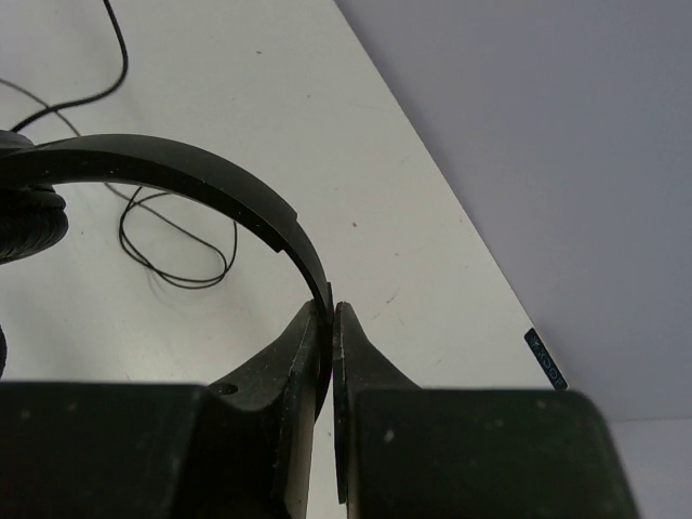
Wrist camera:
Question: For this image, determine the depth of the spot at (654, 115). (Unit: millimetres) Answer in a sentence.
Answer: The spot at (654, 115) sits 474 millimetres from the camera.

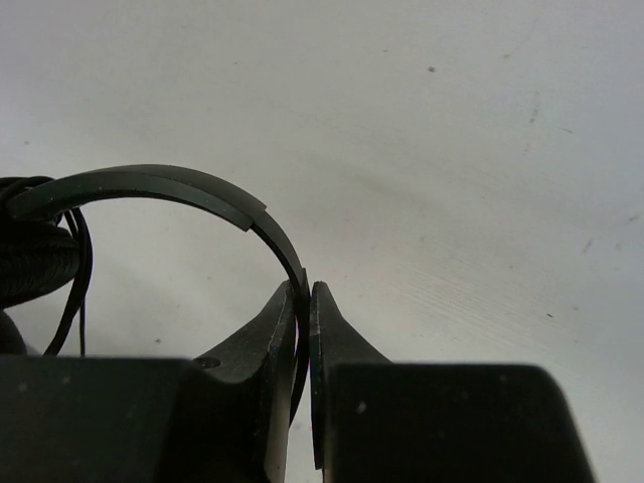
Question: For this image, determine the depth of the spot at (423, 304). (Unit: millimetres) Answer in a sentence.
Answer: The spot at (423, 304) sits 367 millimetres from the camera.

